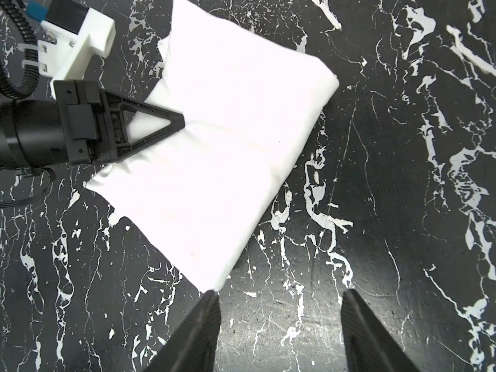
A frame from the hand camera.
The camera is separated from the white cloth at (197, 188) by 26 cm.
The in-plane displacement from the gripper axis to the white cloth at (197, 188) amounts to 9 cm to the left and 5 cm down.
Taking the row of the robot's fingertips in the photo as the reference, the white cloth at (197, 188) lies above it.
